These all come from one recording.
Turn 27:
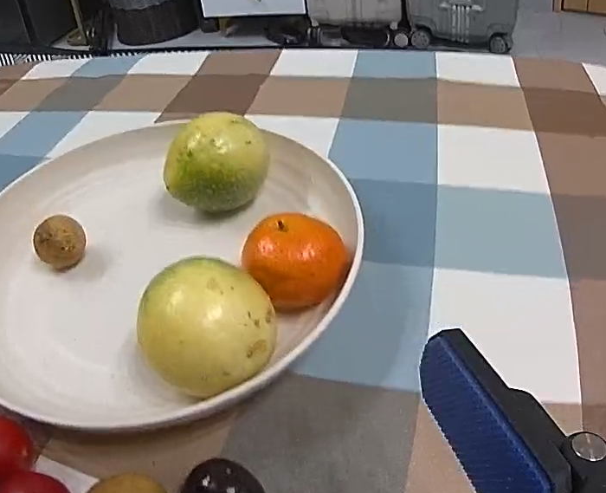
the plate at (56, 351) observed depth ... 220 millimetres
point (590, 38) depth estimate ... 1647 millimetres
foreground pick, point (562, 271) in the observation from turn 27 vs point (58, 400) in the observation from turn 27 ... point (58, 400) in the observation from turn 27
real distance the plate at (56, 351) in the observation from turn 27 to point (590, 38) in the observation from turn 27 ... 2017 millimetres
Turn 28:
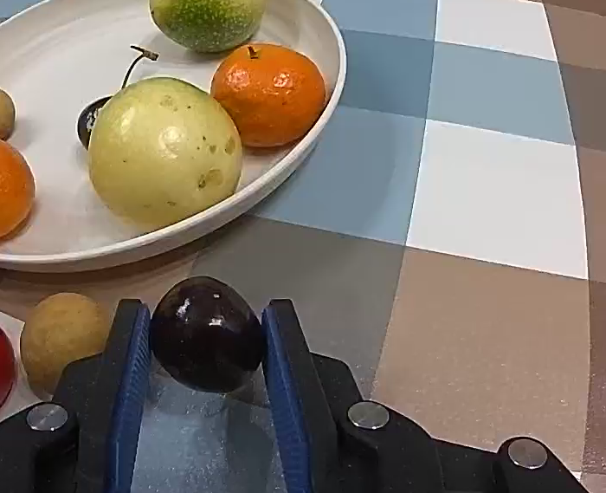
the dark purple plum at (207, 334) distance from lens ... 114 millimetres
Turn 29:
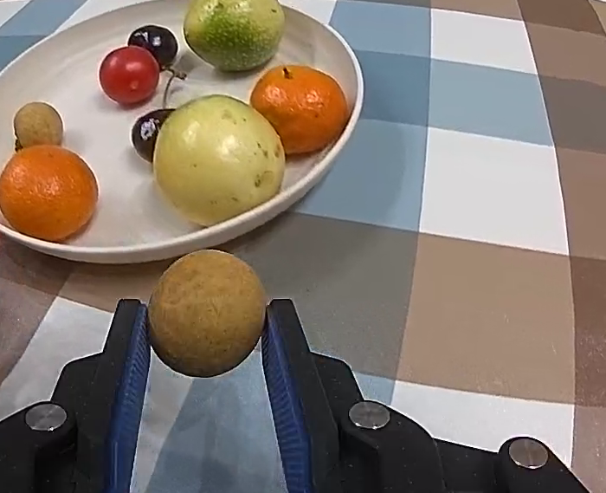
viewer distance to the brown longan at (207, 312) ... 112 millimetres
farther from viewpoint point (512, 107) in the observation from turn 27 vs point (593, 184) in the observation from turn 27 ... point (512, 107) in the observation from turn 27
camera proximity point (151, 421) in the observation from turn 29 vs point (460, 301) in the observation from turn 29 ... point (151, 421) in the observation from turn 29
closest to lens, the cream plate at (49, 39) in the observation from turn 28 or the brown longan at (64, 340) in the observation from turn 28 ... the brown longan
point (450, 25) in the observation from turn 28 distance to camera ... 269 millimetres
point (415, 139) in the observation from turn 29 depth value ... 256 millimetres
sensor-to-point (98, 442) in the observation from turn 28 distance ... 74 millimetres
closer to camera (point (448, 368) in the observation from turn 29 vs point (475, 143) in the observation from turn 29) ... point (448, 368) in the observation from turn 29
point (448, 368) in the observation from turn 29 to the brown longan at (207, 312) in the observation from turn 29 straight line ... 106 millimetres
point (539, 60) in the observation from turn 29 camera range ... 302 millimetres
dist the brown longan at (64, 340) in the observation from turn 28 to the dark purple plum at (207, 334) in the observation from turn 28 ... 48 millimetres
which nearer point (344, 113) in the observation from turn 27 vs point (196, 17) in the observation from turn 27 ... point (344, 113) in the observation from turn 27
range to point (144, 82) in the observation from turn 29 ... 262 millimetres
